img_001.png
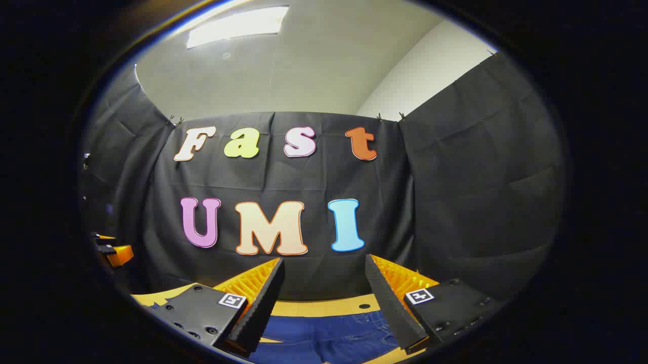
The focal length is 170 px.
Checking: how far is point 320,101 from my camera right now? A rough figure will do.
256 cm

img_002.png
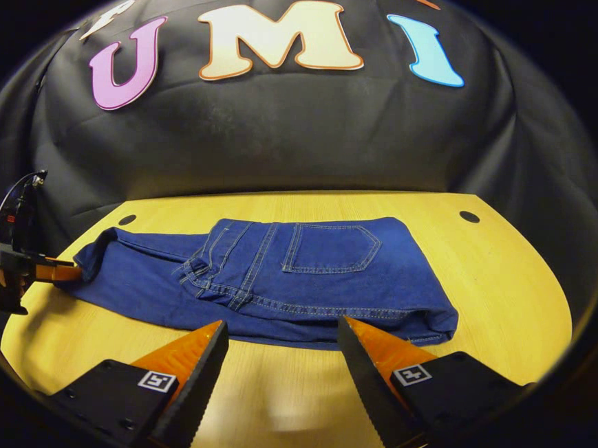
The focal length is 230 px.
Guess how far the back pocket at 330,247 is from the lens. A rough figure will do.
30 cm

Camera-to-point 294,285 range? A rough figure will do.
25 cm

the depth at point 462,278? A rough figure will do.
26 cm

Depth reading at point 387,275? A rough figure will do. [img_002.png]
24 cm

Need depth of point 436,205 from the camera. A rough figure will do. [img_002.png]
47 cm

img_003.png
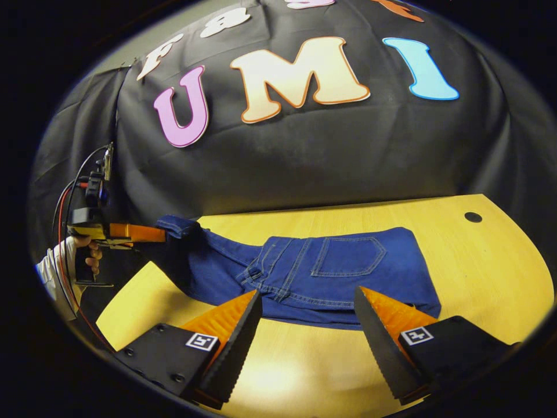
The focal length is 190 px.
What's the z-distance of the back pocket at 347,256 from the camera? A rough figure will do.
31 cm

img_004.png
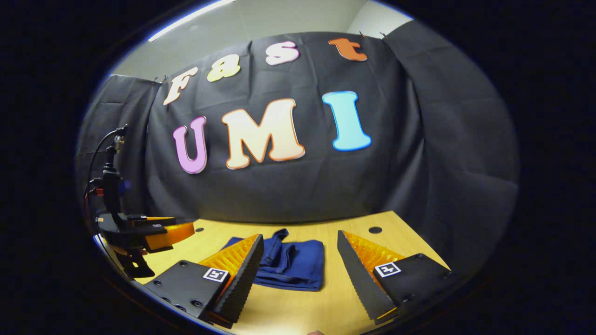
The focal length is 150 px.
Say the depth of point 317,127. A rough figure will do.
59 cm

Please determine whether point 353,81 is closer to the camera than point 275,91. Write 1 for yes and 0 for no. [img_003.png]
1

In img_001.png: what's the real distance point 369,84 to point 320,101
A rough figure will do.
95 cm

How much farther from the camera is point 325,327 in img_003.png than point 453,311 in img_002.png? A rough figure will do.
4 cm

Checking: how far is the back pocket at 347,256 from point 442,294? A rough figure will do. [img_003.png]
20 cm

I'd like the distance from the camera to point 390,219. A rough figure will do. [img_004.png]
52 cm

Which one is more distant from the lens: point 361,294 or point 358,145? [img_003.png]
point 358,145

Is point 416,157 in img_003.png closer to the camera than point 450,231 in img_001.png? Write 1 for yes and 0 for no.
1

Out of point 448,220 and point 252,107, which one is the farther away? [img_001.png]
point 252,107

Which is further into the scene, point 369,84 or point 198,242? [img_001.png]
point 369,84

